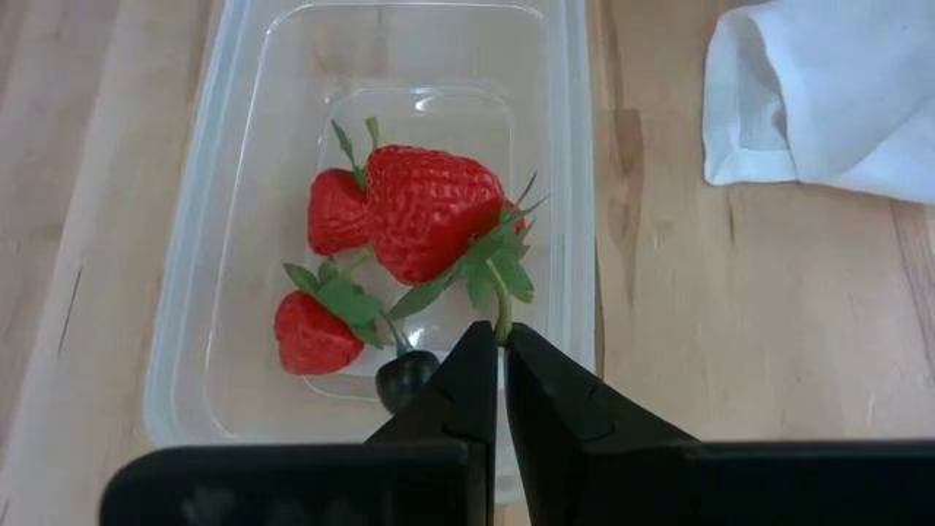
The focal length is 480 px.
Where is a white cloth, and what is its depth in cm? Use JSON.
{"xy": [820, 75], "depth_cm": 17.9}
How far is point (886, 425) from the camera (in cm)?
16.7
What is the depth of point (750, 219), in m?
0.185
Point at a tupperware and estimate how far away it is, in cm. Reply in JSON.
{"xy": [465, 70], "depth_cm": 19.8}
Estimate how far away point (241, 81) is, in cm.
16.3
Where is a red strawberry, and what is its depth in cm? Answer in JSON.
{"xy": [319, 345], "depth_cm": 15.1}
